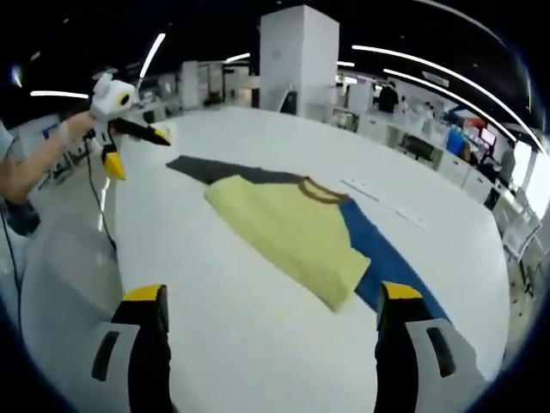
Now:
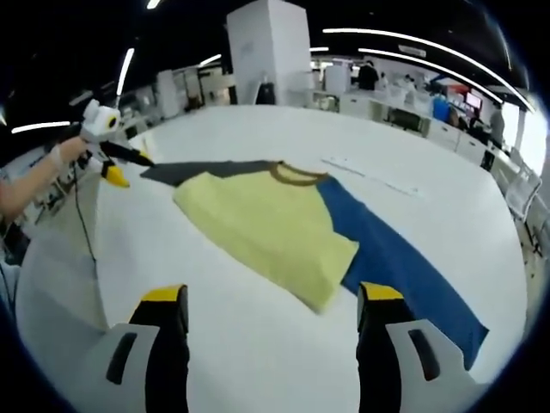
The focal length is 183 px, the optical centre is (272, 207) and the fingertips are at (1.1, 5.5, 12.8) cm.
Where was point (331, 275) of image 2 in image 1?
[347, 283]
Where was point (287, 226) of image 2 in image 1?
[312, 237]
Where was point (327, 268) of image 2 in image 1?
[344, 276]
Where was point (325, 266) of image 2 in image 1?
[342, 274]
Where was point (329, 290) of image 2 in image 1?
[345, 294]
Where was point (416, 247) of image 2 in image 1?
[416, 271]
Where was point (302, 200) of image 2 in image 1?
[325, 216]
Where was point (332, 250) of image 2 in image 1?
[348, 263]
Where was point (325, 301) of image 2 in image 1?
[341, 303]
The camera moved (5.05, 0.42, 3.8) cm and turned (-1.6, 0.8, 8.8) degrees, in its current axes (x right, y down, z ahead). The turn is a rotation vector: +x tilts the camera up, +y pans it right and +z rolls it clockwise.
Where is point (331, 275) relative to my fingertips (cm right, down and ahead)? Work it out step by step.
In image 1: (347, 283)
Lens distortion: too large to triangulate
Estimated depth ≈ 19.4 cm
Right of the camera ≈ 6.9 cm
Down from the camera ≈ 8.0 cm
From the fingertips = (right, down, depth) − fingertips = (6.9, 8.0, 19.4) − (1.1, 5.5, 12.8) = (5.8, 2.5, 6.6) cm
Between the fingers? no
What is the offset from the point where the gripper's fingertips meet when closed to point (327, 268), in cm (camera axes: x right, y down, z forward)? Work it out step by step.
In image 1: (344, 276)
Lens distortion: too large to triangulate
Estimated depth ≈ 20.2 cm
Right of the camera ≈ 6.6 cm
Down from the camera ≈ 7.2 cm
From the fingertips = (right, down, depth) − fingertips = (6.6, 7.2, 20.2) − (1.1, 5.5, 12.8) = (5.5, 1.7, 7.4) cm
Between the fingers? no
